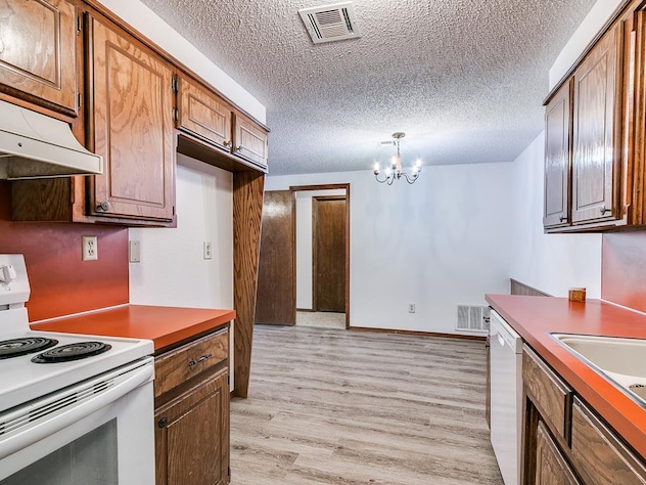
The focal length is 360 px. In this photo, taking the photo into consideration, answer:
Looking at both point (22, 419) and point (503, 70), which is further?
point (503, 70)

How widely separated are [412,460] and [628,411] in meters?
1.58

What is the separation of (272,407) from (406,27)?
8.53 feet

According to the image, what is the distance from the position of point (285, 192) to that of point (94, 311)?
13.0ft

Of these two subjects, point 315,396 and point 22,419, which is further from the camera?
point 315,396

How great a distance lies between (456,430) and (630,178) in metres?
1.86

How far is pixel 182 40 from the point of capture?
186 cm

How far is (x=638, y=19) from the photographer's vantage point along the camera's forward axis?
4.06 feet

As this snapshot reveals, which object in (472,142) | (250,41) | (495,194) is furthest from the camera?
(495,194)

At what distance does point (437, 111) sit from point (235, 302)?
216cm

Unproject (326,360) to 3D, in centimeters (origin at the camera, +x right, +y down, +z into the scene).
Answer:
(4, 125, 381)

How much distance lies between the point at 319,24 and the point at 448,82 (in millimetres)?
1038

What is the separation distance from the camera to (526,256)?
380cm

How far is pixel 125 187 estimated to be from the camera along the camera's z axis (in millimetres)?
1473

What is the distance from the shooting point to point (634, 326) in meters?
1.52

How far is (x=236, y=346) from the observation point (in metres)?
2.79

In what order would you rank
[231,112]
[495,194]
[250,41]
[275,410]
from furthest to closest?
1. [495,194]
2. [275,410]
3. [231,112]
4. [250,41]

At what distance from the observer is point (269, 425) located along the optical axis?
2.47m

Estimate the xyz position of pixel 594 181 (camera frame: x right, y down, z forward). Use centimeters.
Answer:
(113, -25, 151)

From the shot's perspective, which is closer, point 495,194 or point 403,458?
point 403,458

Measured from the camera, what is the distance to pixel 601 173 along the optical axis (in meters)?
1.44

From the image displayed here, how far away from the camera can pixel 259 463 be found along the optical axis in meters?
2.06

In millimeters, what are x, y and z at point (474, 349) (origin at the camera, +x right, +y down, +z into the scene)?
(1766, 1242, 4197)
